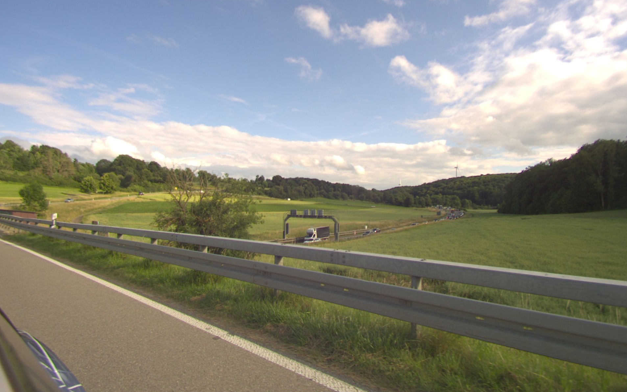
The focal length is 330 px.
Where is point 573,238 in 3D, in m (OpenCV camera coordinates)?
(43.64, 6.95, 55.86)

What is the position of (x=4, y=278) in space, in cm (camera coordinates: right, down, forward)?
(-815, 210, 849)

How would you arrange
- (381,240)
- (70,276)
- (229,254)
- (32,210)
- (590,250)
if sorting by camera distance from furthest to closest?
(32,210)
(381,240)
(590,250)
(229,254)
(70,276)

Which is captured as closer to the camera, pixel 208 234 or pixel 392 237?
pixel 208 234

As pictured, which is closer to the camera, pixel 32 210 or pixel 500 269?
pixel 500 269

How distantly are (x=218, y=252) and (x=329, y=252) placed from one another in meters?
31.0

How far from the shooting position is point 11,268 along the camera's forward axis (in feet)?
32.6

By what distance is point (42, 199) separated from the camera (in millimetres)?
72894

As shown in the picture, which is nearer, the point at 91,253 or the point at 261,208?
the point at 91,253

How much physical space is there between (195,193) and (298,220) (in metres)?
47.9

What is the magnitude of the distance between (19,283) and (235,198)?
15134mm

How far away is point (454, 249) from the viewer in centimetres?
4908

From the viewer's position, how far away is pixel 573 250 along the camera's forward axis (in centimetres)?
4384

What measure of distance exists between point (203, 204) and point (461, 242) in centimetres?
4879

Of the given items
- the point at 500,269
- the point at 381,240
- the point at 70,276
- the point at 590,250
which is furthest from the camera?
the point at 381,240

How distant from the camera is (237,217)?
22.4m

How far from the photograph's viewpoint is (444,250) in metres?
48.3

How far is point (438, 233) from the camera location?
3048 inches

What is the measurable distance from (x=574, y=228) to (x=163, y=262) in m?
89.2

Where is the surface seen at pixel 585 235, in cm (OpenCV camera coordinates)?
(4867, 684, 5969)

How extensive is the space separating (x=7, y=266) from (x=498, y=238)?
6730 centimetres

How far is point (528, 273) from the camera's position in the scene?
32290 millimetres

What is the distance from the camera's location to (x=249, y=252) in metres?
21.7
